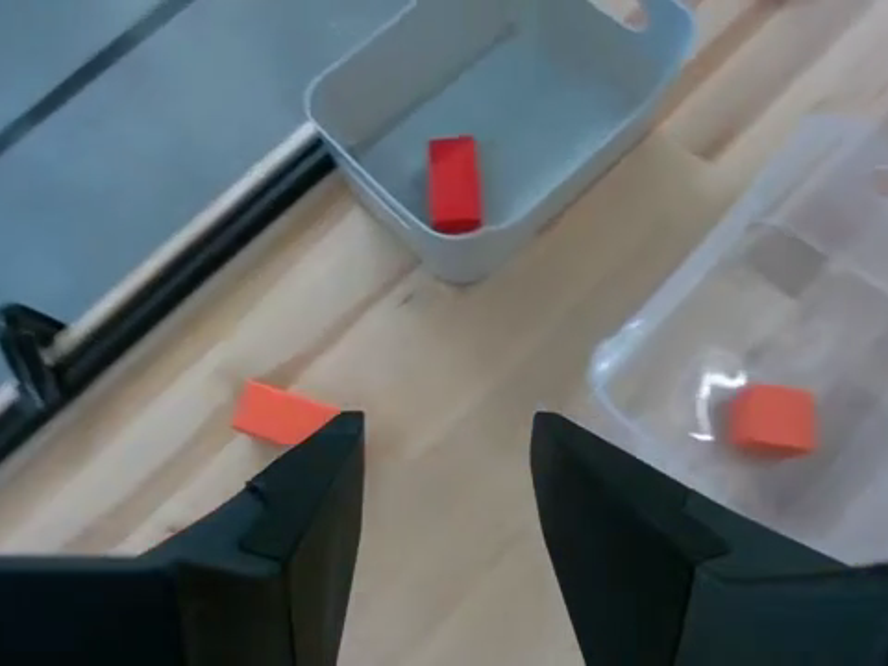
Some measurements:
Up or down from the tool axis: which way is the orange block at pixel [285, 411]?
down
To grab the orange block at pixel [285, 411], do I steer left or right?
left
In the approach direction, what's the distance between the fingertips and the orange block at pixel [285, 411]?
0.206m
